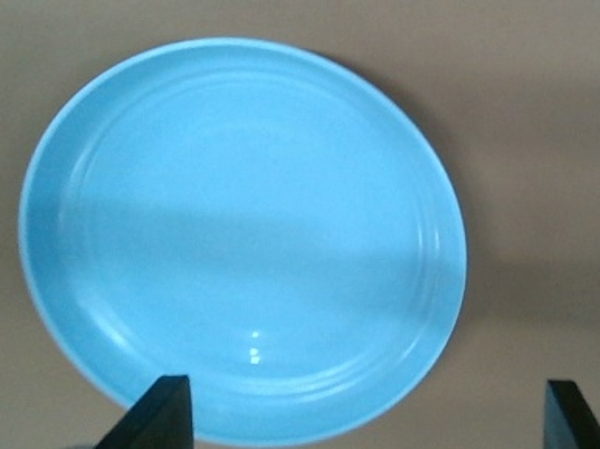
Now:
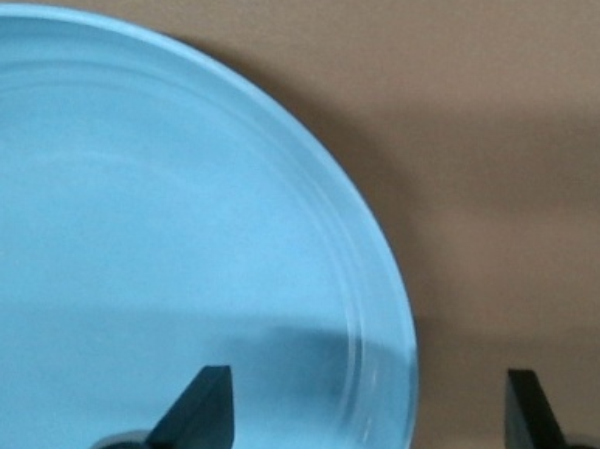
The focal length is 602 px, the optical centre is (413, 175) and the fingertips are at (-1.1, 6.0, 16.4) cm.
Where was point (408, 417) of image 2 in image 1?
[458, 300]
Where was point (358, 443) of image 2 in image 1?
[422, 318]
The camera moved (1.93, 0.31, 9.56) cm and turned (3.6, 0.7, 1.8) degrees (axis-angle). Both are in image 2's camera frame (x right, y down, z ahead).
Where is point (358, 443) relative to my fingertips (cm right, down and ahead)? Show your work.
Match in image 1: (422, 318)
Lens distortion: small
Corrected for the turn = (422, 318) rotated by (-3.6, -0.7, -1.8) degrees = (420, 358)
Shift in y = 358 − 443 = -85 px
Pixels from centre = 358 − 175 = 183 px
Depth = (focal length × move down − pixels from centre × move ahead) ÷ shift = (602 × 0.31 − 183 × 9.56) ÷ (-85) = (186.62 − 1749.48) ÷ (-85) = -1562.86 ÷ (-85) = 18.4 cm
Right of the camera = (x − centre x) × depth ÷ focal length = (358 − 413) × 18.4 ÷ 602 = -1.7 cm
Down from the camera = (y − centre y) × depth ÷ focal length = (443 − 175) × 18.4 ÷ 602 = 8.2 cm
From the fingertips = (right, down, depth) − fingertips = (-1.7, 8.2, 18.4) − (-1.1, 6.0, 16.4) = (-0.6, 2.2, 2.0) cm
Between the fingers? no
